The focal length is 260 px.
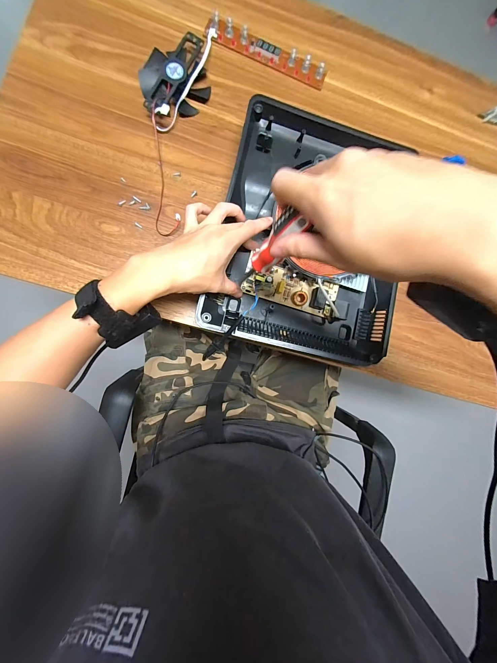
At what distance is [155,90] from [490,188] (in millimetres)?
468

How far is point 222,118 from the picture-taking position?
0.427 meters

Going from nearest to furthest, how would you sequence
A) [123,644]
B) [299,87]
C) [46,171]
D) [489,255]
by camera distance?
[489,255], [123,644], [46,171], [299,87]

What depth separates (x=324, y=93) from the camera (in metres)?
0.455

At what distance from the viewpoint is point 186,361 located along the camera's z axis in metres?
0.551

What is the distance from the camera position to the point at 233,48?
0.431m

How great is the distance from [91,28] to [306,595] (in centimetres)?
75.7

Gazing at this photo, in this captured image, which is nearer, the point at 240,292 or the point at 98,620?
the point at 98,620

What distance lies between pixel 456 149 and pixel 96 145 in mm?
617

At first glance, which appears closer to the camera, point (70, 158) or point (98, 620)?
point (98, 620)

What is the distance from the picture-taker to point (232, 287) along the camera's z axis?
0.363 meters

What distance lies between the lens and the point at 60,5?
39.4 cm

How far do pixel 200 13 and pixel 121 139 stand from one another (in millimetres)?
259

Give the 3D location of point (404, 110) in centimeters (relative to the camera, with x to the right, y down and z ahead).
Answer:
(28.1, -39.8, 47.5)

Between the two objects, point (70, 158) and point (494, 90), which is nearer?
point (70, 158)

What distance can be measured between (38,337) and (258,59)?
53.7 cm

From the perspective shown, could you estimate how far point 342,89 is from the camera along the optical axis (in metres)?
0.461

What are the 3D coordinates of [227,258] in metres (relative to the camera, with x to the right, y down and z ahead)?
(-0.025, -0.089, 0.322)

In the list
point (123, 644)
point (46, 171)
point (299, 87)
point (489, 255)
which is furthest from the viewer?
point (299, 87)

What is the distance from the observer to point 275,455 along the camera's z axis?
0.425m

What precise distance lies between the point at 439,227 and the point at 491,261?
0.092ft

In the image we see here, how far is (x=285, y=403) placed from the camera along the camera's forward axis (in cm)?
57.4

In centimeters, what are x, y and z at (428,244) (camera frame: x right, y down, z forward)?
(9.4, -4.5, 13.8)
